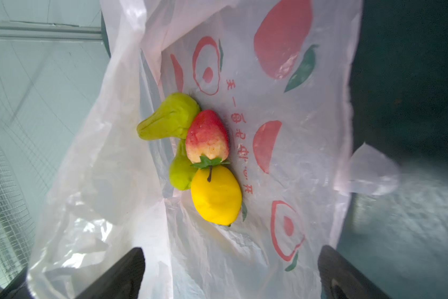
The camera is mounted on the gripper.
For grasp planning: is the width of the strawberry at (x=207, y=135) more than 10 cm?
[1] Yes
[2] No
2
The yellow lemon stays where it is. Does the strawberry at (x=207, y=135) need to move up or down in the image to get there?
[1] down
[2] up
1
